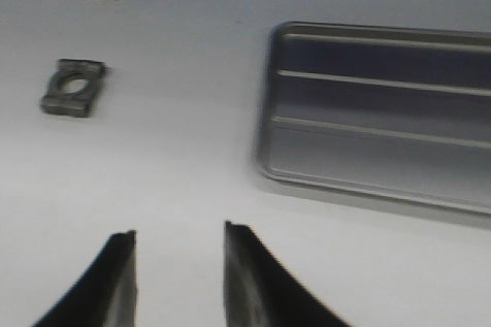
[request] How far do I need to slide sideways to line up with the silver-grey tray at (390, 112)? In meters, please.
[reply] About 0.150 m right, I think.
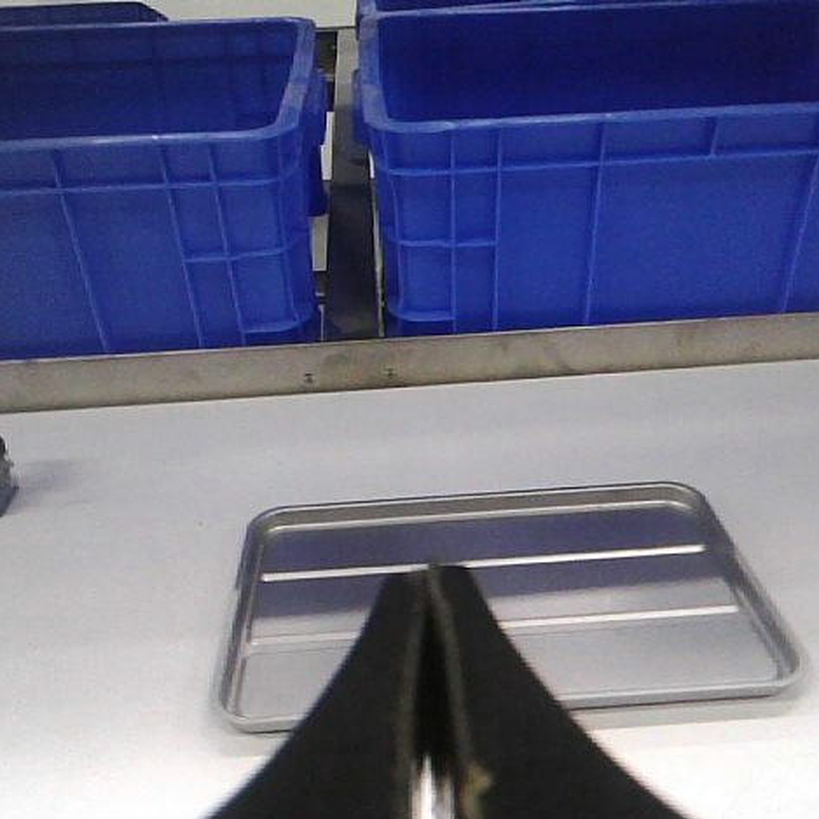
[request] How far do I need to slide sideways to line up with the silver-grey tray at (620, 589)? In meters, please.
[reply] About 0.093 m right, I think.
